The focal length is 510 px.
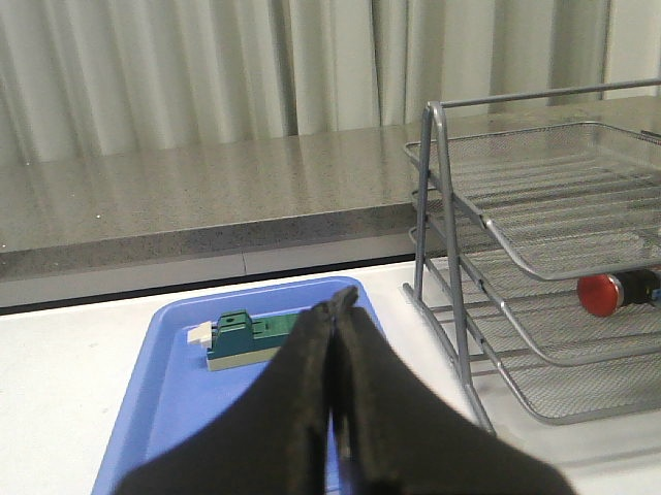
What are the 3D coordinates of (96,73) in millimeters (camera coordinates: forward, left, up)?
(1172, 539, 347)

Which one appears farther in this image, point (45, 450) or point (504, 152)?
point (504, 152)

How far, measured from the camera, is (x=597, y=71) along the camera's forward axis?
1.307 metres

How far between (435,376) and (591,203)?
239 mm

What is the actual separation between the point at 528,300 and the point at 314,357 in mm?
547

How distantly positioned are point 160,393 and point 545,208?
17.13 inches

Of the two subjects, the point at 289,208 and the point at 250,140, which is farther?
the point at 250,140

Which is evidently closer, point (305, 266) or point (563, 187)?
point (563, 187)

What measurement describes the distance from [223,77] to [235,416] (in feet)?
3.968

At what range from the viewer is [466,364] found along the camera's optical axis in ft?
1.544

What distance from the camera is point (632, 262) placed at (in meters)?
0.366

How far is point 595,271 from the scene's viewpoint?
0.361m

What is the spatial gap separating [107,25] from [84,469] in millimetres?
1030

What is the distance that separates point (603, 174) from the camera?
0.582 meters

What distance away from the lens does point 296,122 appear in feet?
4.223

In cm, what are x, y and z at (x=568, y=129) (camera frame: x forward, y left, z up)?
(67.4, -31.3, 12.6)

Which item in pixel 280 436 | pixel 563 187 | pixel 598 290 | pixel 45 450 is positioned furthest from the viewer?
pixel 563 187

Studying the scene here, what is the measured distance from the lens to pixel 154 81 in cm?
118.5

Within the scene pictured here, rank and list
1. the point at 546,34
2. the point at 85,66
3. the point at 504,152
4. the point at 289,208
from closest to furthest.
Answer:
the point at 504,152
the point at 289,208
the point at 85,66
the point at 546,34

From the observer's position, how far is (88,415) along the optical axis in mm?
510

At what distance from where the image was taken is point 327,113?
1287 millimetres

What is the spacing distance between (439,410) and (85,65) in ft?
4.203

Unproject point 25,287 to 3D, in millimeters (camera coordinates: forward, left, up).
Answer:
(720, 431, -88)
